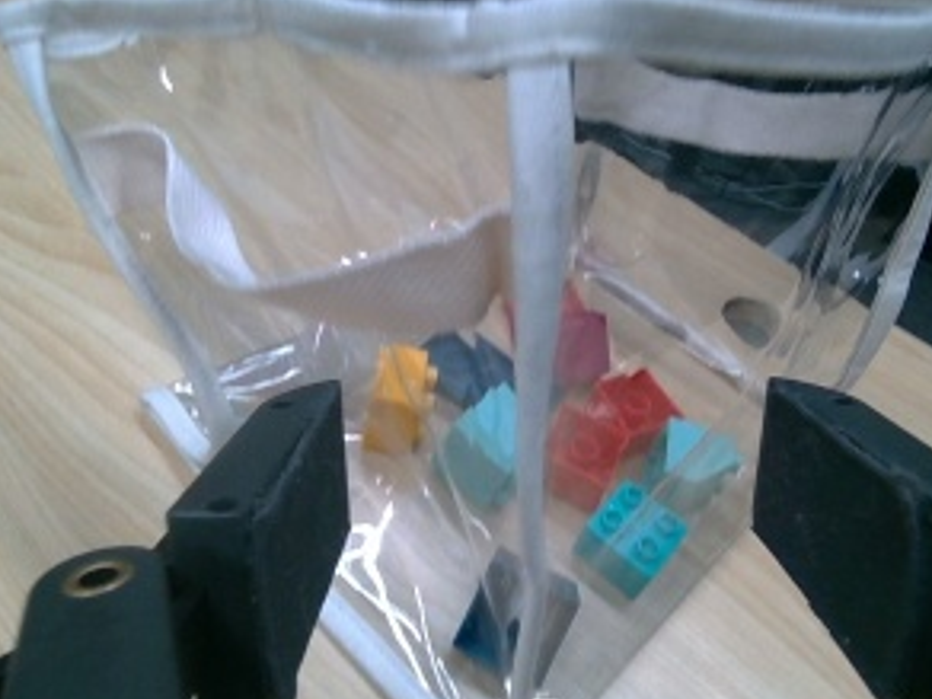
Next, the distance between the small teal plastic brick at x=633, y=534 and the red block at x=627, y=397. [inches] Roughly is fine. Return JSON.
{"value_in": 3}
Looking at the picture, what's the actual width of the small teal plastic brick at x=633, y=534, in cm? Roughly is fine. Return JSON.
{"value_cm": 3}
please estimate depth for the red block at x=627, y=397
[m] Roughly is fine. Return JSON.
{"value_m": 0.31}
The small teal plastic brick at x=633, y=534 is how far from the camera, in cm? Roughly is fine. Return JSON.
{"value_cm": 26}
